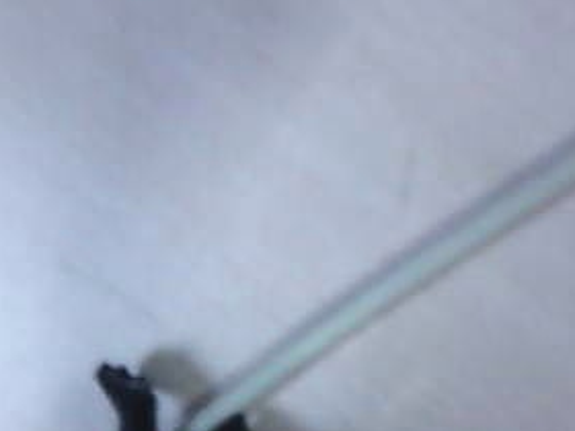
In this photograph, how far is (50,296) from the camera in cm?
10.9

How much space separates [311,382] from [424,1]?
40mm

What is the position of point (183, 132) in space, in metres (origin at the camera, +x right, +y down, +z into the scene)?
(-0.011, -0.009, 0.102)

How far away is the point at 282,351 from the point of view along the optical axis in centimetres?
9.8

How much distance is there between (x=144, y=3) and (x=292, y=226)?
0.098 feet

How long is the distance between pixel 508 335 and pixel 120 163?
0.150 feet

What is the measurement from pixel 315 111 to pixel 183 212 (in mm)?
18

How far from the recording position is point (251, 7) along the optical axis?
0.098m

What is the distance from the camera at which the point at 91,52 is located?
0.347 ft

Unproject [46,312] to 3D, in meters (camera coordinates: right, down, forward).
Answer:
(-0.029, 0.012, 0.109)

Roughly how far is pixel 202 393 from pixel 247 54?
3.7 cm

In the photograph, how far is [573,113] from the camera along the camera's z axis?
0.286 ft

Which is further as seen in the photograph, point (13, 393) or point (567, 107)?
point (13, 393)

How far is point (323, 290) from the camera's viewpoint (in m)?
0.096

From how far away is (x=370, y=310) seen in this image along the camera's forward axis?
9.4cm

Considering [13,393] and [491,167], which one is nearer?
[491,167]

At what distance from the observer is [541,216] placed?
88 millimetres

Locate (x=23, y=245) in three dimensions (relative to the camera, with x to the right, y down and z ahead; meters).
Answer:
(-0.032, 0.004, 0.110)

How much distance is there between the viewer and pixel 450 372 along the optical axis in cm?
9.2

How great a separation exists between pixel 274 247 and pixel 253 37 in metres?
0.022
